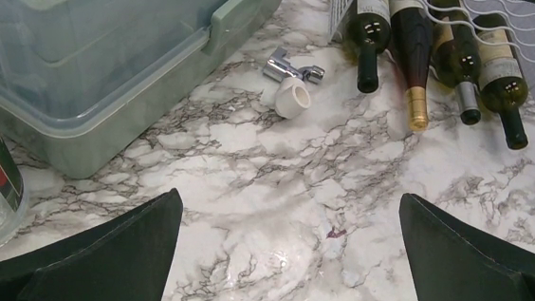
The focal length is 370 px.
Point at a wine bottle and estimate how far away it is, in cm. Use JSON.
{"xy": [412, 26], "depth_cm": 60.4}
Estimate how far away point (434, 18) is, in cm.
62.5
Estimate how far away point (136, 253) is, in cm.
11.0
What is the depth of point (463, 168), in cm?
57.1
